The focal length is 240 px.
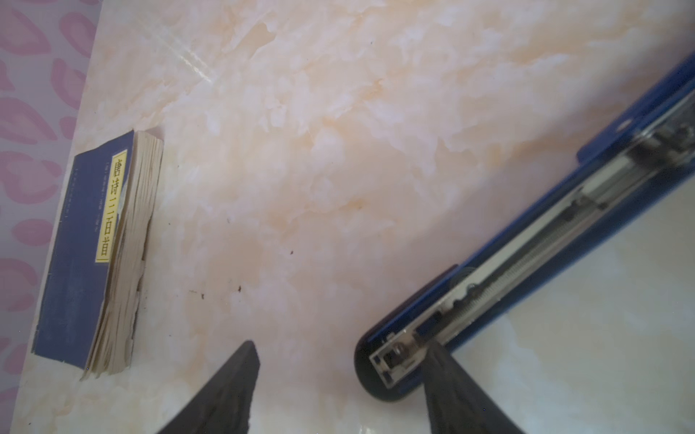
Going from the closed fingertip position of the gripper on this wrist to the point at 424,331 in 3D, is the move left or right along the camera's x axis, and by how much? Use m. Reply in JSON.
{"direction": "right", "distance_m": 0.038}

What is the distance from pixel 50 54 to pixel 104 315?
397 mm

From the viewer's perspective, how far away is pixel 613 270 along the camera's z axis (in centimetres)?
10.5

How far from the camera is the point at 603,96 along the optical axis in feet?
0.379

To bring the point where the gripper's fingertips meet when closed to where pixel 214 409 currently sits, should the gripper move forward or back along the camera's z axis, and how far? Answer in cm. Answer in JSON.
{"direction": "back", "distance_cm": 3.0}

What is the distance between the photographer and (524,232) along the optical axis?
4.15 inches

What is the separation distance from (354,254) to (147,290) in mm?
180

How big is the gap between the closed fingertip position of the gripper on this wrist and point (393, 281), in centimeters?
5.5

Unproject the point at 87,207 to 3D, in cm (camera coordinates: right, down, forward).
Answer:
(-23.6, -0.8, 22.9)

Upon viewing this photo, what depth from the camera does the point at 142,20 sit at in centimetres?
28.5

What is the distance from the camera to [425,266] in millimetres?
131

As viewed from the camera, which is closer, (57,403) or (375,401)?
(375,401)

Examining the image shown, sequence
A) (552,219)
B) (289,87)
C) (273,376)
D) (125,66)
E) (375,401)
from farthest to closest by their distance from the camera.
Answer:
(125,66) > (289,87) > (273,376) > (375,401) > (552,219)

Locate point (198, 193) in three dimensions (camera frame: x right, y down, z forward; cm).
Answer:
(-11.6, -1.8, 20.1)

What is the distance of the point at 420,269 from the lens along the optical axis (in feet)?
0.431

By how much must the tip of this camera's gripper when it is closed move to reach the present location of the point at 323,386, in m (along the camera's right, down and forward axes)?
(-0.008, 0.039, 0.044)

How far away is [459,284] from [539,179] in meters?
0.064

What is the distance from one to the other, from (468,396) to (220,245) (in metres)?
0.172

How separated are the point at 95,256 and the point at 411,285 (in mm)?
259

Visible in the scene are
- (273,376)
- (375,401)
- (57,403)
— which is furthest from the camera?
(57,403)

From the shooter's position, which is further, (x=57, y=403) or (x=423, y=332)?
(x=57, y=403)

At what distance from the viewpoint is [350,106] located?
16.5 centimetres

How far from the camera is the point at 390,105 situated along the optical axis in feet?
0.509

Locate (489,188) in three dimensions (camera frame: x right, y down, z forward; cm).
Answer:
(7.8, -1.4, 12.6)

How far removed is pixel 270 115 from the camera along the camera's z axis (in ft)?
0.621
